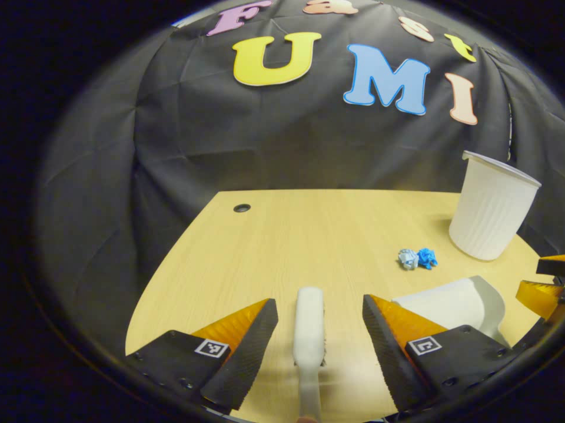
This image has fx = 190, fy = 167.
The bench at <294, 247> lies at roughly 420 millimetres from the camera.
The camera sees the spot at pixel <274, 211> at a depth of 586 millimetres.
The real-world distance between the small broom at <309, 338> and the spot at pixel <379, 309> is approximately 131 millimetres.
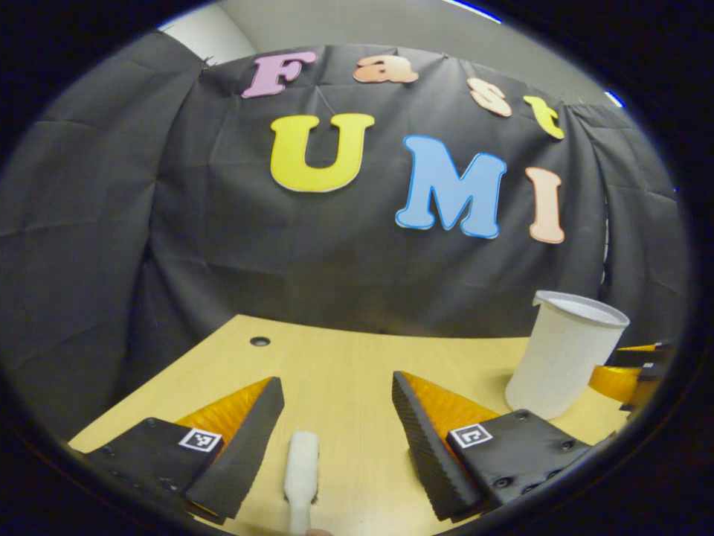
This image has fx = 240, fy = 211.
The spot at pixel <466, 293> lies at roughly 610 millimetres from the camera.
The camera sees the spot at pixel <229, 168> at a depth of 527 millimetres.
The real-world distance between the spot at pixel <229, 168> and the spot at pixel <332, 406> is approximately 678 millimetres.
